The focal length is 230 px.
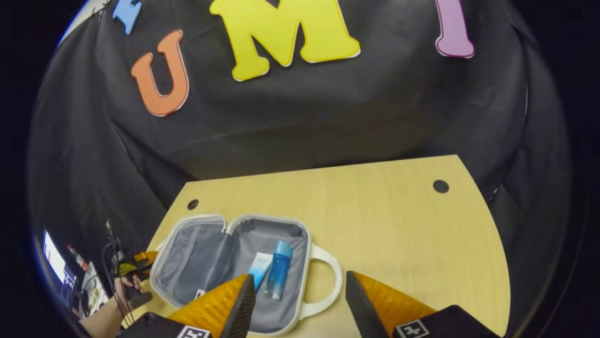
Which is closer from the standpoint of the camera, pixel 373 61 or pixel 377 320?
pixel 377 320

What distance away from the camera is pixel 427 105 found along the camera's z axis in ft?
2.032

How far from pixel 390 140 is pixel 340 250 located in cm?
42.8

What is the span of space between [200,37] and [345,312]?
0.869m

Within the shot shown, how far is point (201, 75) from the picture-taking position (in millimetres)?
623

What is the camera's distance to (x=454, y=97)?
0.578 metres

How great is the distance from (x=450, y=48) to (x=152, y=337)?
30.97 inches

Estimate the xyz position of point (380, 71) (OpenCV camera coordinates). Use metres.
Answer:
(0.223, -0.312, 0.577)

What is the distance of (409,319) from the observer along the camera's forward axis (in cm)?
7.4

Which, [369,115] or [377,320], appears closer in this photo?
[377,320]

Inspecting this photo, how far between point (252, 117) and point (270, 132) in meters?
0.081

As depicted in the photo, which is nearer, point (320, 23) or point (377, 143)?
point (320, 23)

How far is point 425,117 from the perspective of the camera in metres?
0.644

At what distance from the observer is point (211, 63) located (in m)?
0.595

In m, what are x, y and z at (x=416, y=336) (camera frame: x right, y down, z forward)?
(0.044, 0.066, 0.055)

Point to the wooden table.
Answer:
[396, 230]

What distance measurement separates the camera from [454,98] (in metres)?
0.581

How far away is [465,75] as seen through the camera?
521 mm
